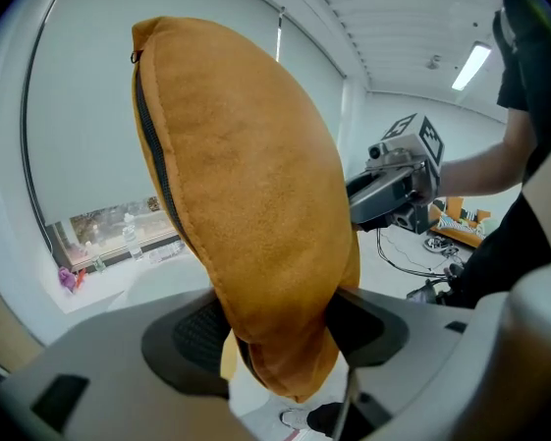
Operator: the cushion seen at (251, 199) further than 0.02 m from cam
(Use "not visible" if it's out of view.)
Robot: Yes.
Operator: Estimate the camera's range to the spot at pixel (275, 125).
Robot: Roughly 0.062 m.
